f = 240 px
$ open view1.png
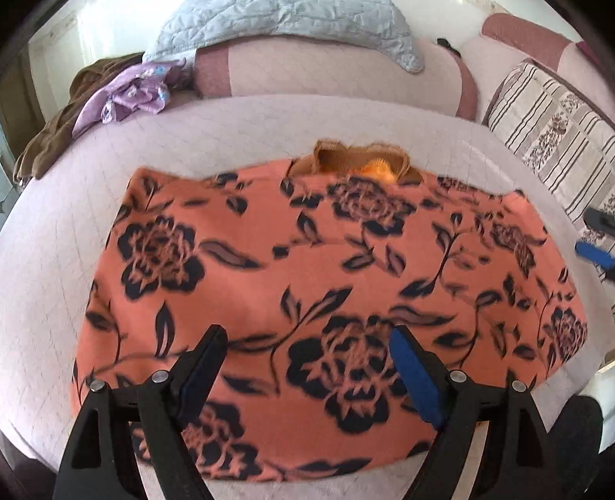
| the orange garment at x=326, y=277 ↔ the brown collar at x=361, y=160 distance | 154 mm |
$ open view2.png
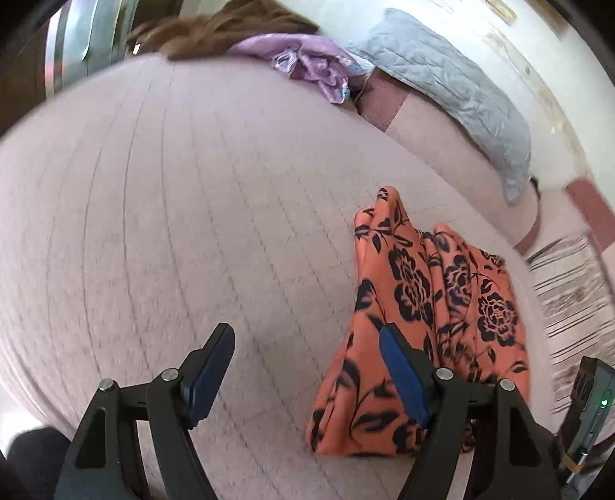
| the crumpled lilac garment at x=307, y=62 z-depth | 397 mm |
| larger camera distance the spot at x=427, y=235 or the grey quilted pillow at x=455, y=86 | The grey quilted pillow at x=455, y=86 |
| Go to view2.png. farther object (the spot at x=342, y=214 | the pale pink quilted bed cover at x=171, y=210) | The spot at x=342, y=214 |
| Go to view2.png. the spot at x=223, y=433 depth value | 105 mm |
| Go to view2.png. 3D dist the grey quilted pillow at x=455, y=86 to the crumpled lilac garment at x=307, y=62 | 356 mm |
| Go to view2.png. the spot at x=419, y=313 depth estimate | 194 mm |
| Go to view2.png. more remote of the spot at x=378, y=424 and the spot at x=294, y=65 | The spot at x=294, y=65 |
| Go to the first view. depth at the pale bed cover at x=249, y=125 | 342 mm |
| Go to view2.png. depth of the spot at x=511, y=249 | 635 mm |
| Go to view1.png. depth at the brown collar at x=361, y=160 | 249 mm |
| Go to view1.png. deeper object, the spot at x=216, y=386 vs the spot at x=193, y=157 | The spot at x=193, y=157 |
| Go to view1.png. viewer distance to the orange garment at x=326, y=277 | 161 mm |
